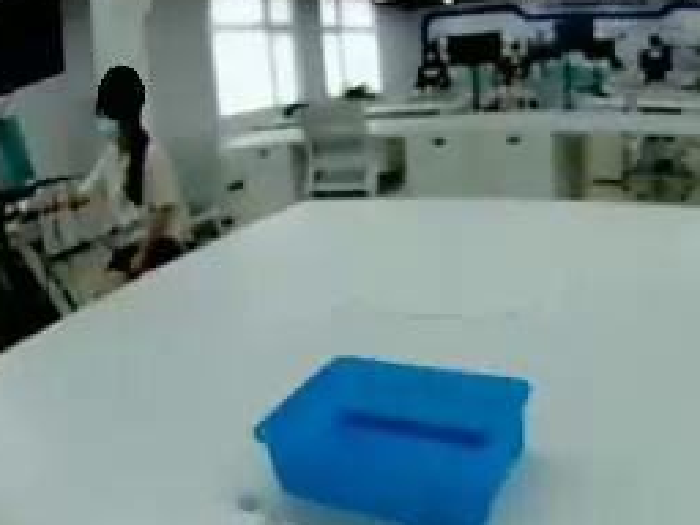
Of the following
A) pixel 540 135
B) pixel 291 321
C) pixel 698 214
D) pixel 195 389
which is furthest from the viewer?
pixel 540 135

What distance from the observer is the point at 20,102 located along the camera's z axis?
400.6 cm

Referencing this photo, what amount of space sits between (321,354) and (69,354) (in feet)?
1.189

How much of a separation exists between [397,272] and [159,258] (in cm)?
167.8

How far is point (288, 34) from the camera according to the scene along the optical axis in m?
5.812

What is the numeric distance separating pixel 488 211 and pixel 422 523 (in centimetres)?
80.9

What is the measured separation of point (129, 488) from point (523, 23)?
5.619 metres

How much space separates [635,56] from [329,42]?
304.0 cm

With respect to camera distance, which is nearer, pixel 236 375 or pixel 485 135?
pixel 236 375

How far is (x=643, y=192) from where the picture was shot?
3908 millimetres

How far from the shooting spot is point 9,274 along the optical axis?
6.188 feet

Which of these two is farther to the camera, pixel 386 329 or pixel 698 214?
pixel 698 214

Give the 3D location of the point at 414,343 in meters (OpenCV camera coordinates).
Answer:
(0.065, 0.083, 0.589)

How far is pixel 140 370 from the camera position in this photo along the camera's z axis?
0.621 meters

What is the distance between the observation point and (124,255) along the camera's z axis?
2.289 meters

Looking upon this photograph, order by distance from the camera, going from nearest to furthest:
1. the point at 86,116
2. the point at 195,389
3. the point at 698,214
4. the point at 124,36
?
the point at 195,389
the point at 698,214
the point at 124,36
the point at 86,116

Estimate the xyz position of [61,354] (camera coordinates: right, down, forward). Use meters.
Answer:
(-0.394, 0.111, 0.709)

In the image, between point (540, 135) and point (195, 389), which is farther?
point (540, 135)

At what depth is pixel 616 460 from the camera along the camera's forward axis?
359 mm

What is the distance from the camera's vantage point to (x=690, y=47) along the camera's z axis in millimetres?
4345

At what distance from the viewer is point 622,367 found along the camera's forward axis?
1.565ft

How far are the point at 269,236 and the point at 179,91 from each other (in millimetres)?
3617

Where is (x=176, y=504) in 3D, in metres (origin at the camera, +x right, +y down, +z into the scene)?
(-0.136, 0.174, 0.394)
